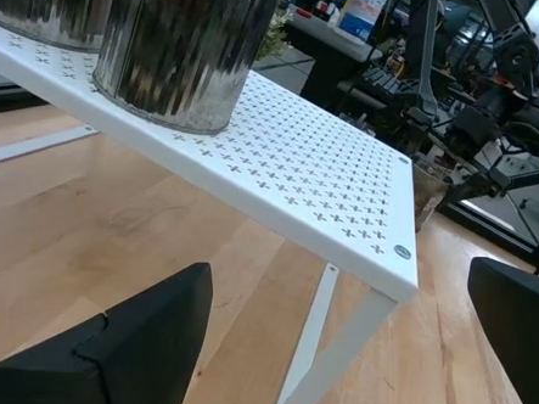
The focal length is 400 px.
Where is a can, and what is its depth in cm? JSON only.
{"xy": [189, 26], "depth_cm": 17.8}
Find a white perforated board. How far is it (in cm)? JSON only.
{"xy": [318, 181], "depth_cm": 23.1}
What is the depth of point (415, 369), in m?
0.349
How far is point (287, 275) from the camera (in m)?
0.380
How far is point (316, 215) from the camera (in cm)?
19.4
